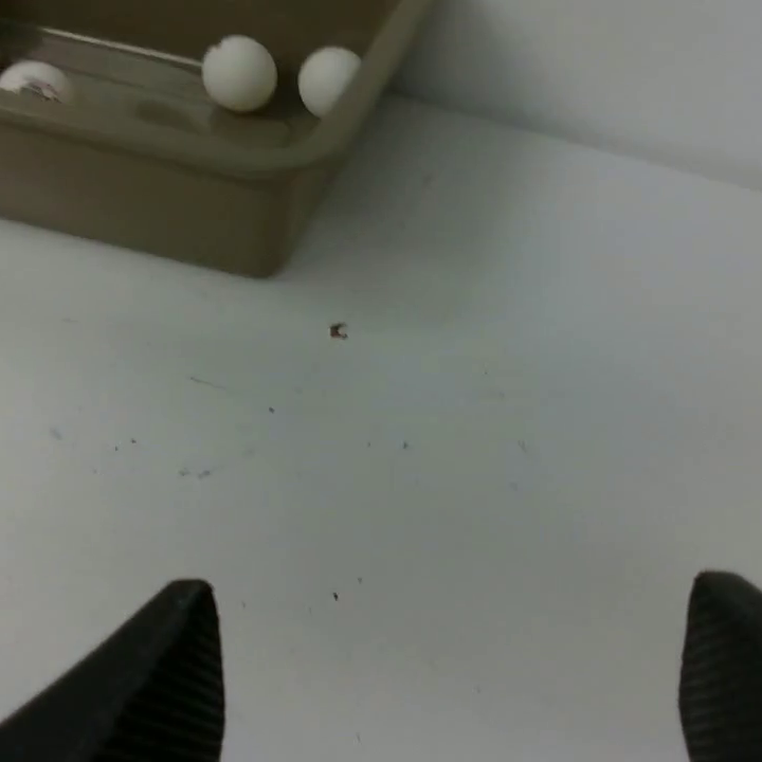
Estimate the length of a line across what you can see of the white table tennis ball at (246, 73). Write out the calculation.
Physical span ≈ 4.0 cm
Edge pixels: (202, 73), (276, 73)
Span in pixels = 276 - 202 = 74 px
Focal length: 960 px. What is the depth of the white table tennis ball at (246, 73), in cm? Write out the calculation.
Depth = focal length × physical span / span in pixels = 960 × 4.0 / 74 = 51.9 cm
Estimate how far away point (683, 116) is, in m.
0.53
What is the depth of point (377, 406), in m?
0.43
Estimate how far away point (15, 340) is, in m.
0.45
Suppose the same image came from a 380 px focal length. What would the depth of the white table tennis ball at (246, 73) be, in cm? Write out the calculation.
Depth = focal length × physical span / span in pixels = 380 × 4.0 / 74 = 20.5 cm
